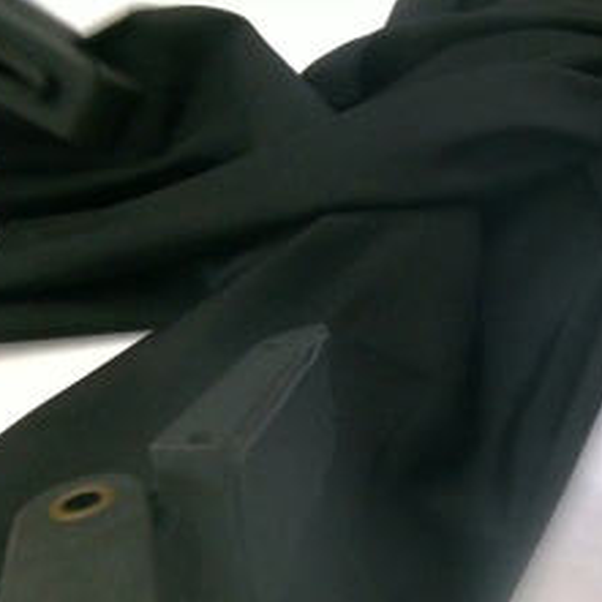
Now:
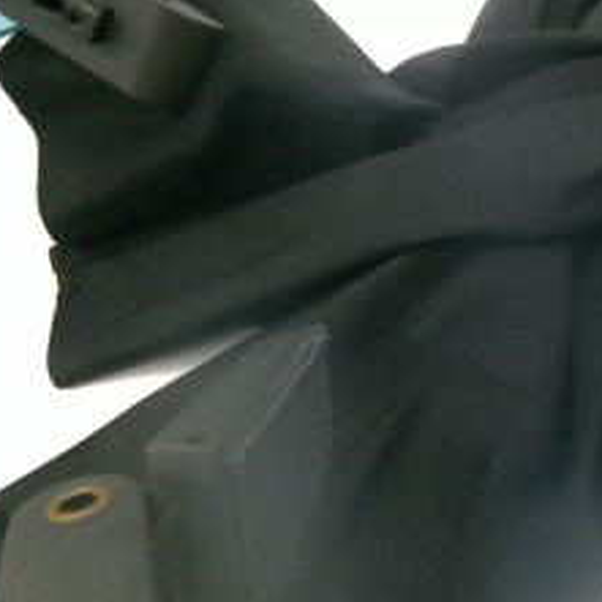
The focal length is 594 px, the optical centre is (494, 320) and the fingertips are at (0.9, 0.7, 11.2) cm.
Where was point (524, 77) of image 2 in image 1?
[431, 58]
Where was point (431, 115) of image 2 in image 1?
[340, 109]
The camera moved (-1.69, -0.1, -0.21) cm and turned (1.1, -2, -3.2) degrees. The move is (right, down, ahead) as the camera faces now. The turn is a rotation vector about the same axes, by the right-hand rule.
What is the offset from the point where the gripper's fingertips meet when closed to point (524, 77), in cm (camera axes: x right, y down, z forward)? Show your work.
In image 1: (431, 58)
Lens distortion: small
With the camera's turn undone = (431, 58) rotated by (-1.1, 2, 3.2) degrees = (467, 70)
Parallax in x = 467 − 524 = -57 px
Pixels from centre = 467 − 494 = -27 px
Depth = (focal length × move right − pixels from centre × move ahead) ÷ parallax = (594 × (-1.69) − (-27) × (-0.21)) ÷ (-57) = (-1003.86 − 5.67) ÷ (-57) = -1009.53 ÷ (-57) = 17.7 cm
Right of the camera = (x − centre x) × depth ÷ focal length = (524 − 494) × 17.7 ÷ 594 = 0.9 cm
Down from the camera = (y − centre y) × depth ÷ focal length = (77 − 320) × 17.7 ÷ 594 = -7.2 cm
Offset = (right, down, depth) − fingertips = (0.9, -7.2, 17.7) − (0.9, 0.7, 11.2) = (0.0, -7.9, 6.5) cm
Between the fingers? no
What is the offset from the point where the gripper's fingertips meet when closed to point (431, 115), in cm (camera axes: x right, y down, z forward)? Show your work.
In image 1: (340, 109)
Lens distortion: small
With the camera's turn undone = (340, 109) rotated by (-1.1, 2, 3.2) degrees = (374, 116)
Parallax in x = 374 − 431 = -57 px
Pixels from centre = 374 − 494 = -120 px
Depth = (focal length × move right − pixels from centre × move ahead) ÷ parallax = (594 × (-1.69) − (-120) × (-0.21)) ÷ (-57) = (-1003.86 − 25.2) ÷ (-57) = -1029.06 ÷ (-57) = 18.1 cm
Right of the camera = (x − centre x) × depth ÷ focal length = (431 − 494) × 18.1 ÷ 594 = -1.9 cm
Down from the camera = (y − centre y) × depth ÷ focal length = (115 − 320) × 18.1 ÷ 594 = -6.2 cm
Offset = (right, down, depth) − fingertips = (-1.9, -6.2, 18.1) − (0.9, 0.7, 11.2) = (-2.8, -6.9, 6.9) cm
Between the fingers? no
